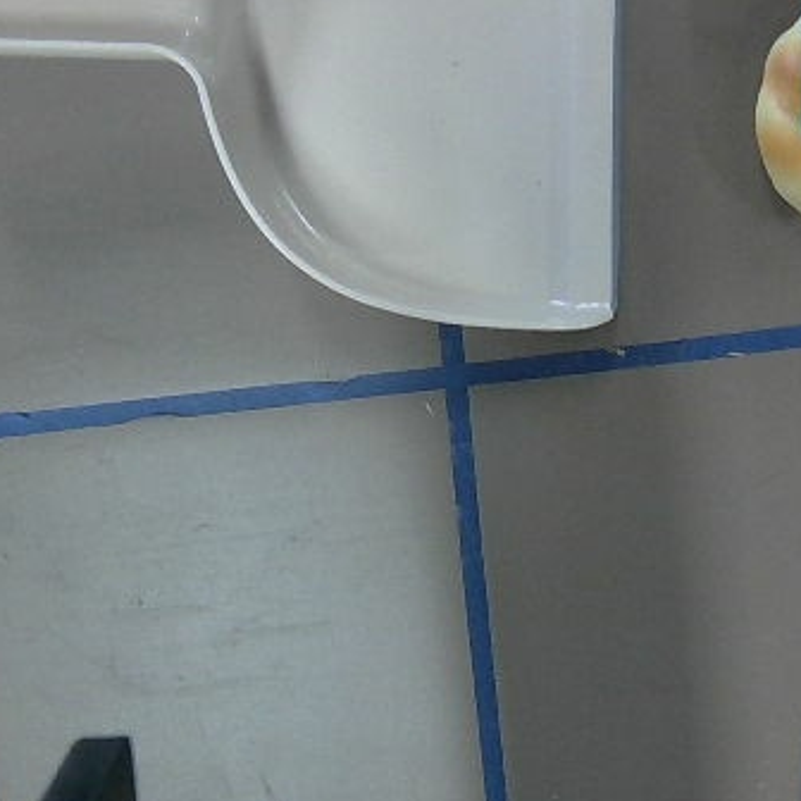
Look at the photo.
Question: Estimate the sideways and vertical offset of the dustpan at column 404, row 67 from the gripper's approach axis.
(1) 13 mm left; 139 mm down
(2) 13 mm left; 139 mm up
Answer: (2) 13 mm left; 139 mm up

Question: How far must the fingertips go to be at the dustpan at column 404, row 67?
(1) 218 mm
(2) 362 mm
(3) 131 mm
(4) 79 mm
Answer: (2) 362 mm

